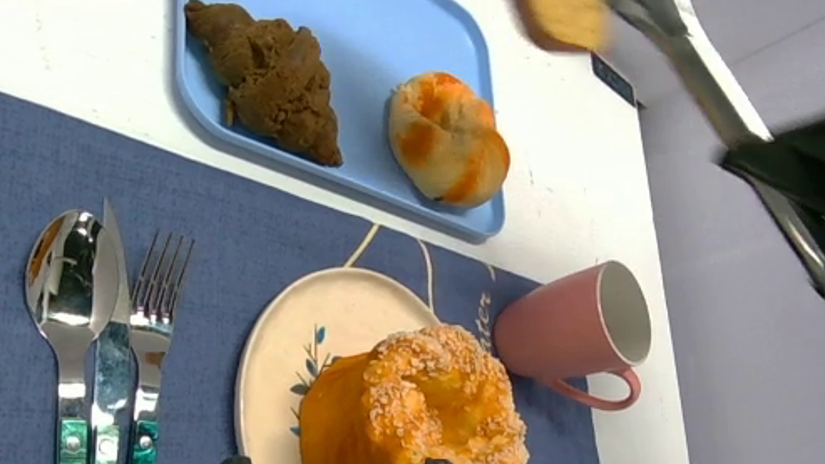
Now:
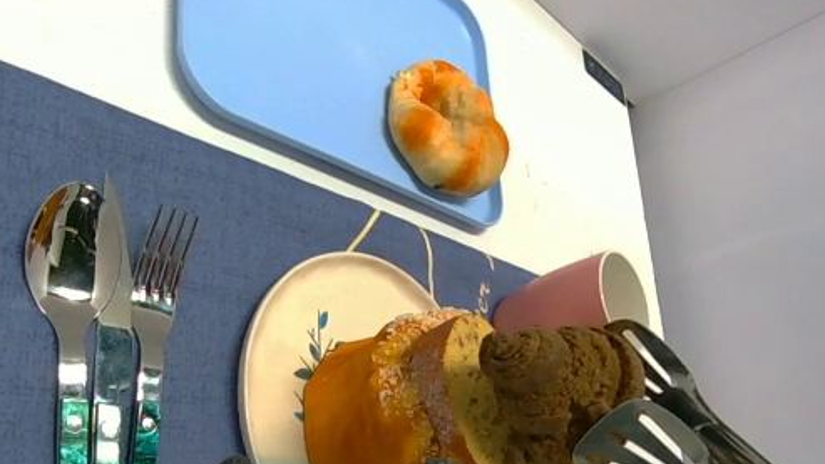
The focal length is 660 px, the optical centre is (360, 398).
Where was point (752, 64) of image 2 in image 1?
[763, 65]
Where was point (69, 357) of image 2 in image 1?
[68, 379]
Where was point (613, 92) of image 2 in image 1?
[622, 94]
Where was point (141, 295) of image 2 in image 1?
[139, 317]
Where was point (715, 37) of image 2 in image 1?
[725, 38]
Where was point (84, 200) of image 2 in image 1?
[80, 230]
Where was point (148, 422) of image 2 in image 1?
[145, 441]
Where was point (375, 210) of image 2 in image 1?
[374, 224]
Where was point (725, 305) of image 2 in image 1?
[734, 309]
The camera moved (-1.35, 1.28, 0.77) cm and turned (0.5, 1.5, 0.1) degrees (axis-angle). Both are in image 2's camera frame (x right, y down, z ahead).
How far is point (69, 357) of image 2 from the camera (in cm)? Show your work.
In image 1: (68, 379)
Lens distortion: small
Without the rotation = (68, 379) rotated by (-0.5, -1.5, -0.1) degrees = (47, 385)
Shift in y = 385 - 357 = 28 px
Pixels from centre = 385 - 398 = -13 px
Depth = (focal length * move down - pixels from centre * move ahead) / shift = (660 * 1.28 - (-13) * 0.77) / 28 = (844.8 - (-10.01)) / 28 = 854.81 / 28 = 30.5 cm
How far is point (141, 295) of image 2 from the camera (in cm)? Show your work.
In image 1: (139, 317)
Lens distortion: small
Without the rotation = (139, 317) rotated by (-0.5, -1.5, -0.1) degrees = (120, 323)
Shift in y = 323 - 295 = 28 px
Pixels from centre = 323 - 398 = -75 px
Depth = (focal length * move down - pixels from centre * move ahead) / shift = (660 * 1.28 - (-75) * 0.77) / 28 = (844.8 - (-57.75)) / 28 = 902.55 / 28 = 32.2 cm
